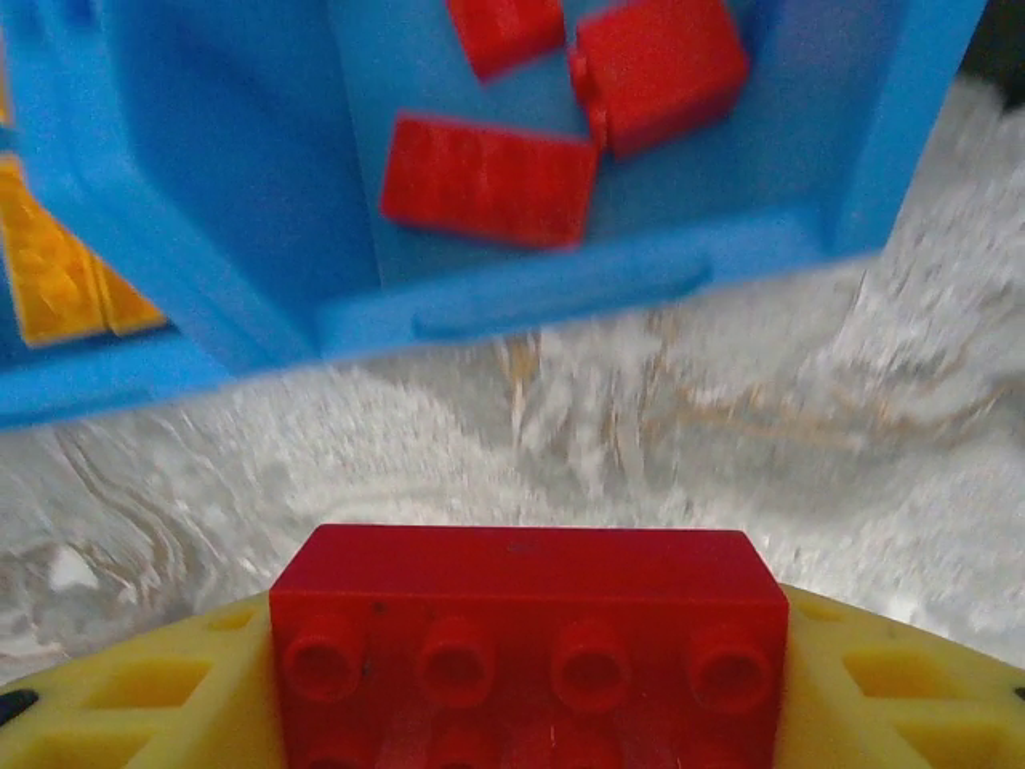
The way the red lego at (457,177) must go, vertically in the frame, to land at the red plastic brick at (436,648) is down.
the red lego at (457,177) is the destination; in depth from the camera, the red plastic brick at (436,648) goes farther
